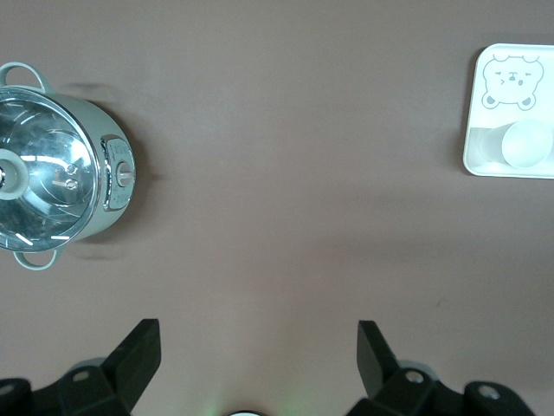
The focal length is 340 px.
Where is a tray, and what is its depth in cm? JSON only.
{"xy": [479, 139], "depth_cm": 59.4}
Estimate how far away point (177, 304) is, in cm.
66.5
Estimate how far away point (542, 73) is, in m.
0.573
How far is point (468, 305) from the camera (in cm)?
65.3
